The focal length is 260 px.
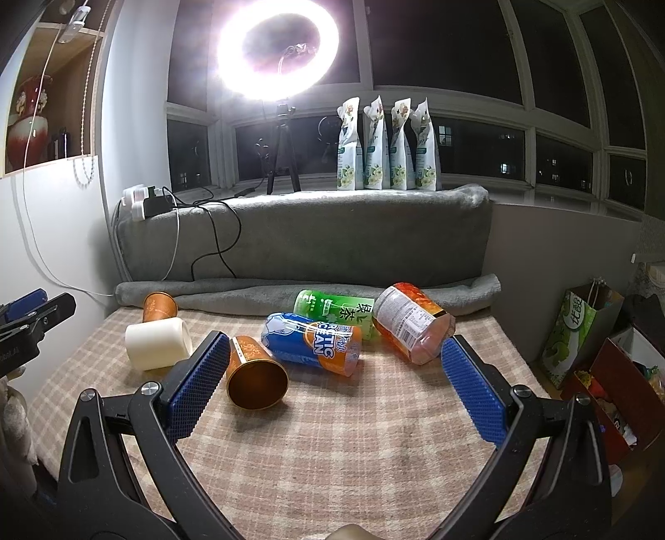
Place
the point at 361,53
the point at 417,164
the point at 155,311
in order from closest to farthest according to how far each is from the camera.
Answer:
the point at 155,311 → the point at 417,164 → the point at 361,53

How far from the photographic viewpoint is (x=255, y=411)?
254 mm

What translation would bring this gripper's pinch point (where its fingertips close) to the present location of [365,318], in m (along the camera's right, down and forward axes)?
(0.043, 0.041, 0.220)

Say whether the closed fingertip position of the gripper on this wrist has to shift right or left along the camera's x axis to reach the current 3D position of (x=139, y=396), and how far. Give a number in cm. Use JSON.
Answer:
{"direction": "left", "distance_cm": 6.3}

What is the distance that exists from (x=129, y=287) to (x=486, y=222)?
770mm

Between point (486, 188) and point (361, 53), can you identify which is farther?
point (486, 188)

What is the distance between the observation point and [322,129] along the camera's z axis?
1097 millimetres

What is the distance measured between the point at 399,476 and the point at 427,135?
0.622m

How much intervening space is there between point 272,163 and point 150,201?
0.954 feet

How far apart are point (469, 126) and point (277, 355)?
4.221 feet

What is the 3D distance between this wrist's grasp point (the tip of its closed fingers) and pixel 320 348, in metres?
0.175

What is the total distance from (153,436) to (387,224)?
1.376 ft

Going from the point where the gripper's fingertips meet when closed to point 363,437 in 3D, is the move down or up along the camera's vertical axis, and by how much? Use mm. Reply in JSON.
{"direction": "down", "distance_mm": 143}

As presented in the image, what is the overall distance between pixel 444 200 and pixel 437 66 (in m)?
1.025

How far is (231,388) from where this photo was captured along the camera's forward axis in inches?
9.69

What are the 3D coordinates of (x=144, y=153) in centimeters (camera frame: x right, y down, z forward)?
(-58.7, -33.8, 58.0)

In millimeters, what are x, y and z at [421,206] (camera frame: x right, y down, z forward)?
(147, -95, 407)

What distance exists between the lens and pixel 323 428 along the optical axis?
0.763ft

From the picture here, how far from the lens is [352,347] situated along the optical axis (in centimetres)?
29.1

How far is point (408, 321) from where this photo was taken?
300 millimetres

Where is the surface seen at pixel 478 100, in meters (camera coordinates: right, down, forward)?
(0.704, -0.796, 0.919)

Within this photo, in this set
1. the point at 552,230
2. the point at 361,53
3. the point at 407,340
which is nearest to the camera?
the point at 407,340

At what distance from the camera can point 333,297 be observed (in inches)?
15.02

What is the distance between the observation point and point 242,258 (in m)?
0.465

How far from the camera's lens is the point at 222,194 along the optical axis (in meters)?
1.037

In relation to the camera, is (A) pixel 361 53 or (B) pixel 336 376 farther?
(A) pixel 361 53

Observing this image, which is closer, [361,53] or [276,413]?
[276,413]
